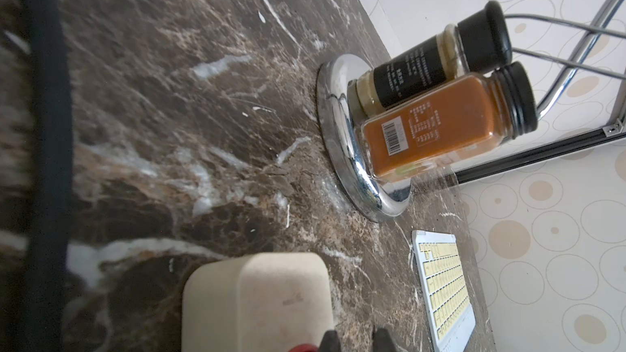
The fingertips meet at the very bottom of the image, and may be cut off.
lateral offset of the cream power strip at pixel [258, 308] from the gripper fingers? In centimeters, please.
left: 3cm
